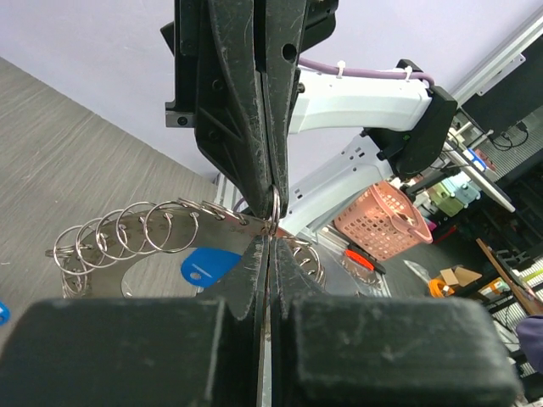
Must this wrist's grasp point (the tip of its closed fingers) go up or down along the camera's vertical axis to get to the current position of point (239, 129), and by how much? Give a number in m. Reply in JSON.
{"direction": "up", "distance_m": 0.054}

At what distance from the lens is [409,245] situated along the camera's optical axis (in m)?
1.027

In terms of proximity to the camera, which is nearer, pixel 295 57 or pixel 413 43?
pixel 295 57

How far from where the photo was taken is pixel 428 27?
638 mm

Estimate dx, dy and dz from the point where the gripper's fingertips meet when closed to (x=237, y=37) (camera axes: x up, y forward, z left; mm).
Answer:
(95, 4, 14)

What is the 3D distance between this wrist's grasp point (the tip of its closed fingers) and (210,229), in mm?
31

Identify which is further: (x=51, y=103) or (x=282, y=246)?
(x=51, y=103)

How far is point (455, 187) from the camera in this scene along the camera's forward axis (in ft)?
14.949

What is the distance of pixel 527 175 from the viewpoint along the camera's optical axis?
13.332 ft

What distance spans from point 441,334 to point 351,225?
1005 millimetres

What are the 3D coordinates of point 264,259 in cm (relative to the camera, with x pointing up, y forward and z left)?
(-1.8, 11.1, 0.2)

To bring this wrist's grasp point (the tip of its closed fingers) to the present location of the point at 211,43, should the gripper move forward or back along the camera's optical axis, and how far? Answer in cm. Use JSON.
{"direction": "forward", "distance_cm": 1.9}

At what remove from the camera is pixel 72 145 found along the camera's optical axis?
1.872 ft

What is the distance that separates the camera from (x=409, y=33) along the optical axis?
643mm

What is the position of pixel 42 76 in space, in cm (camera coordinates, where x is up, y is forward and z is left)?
(24.8, 63.6, 44.3)

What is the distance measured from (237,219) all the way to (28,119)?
0.564 m

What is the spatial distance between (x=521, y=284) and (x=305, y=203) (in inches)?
120.41

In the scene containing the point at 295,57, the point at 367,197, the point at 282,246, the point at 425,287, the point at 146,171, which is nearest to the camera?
the point at 282,246

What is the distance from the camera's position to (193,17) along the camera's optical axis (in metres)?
0.166

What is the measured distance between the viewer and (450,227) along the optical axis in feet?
15.682

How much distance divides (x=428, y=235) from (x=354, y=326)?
110.6cm

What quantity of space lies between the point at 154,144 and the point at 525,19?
79.9cm

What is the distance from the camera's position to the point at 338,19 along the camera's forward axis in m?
0.621

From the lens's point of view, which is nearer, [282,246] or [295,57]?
[282,246]

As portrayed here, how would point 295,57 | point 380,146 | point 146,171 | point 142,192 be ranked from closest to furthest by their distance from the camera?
point 295,57 < point 380,146 < point 142,192 < point 146,171

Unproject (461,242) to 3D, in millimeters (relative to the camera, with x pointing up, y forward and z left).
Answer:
(-557, 4954, -2856)

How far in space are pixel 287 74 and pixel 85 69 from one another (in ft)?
2.180
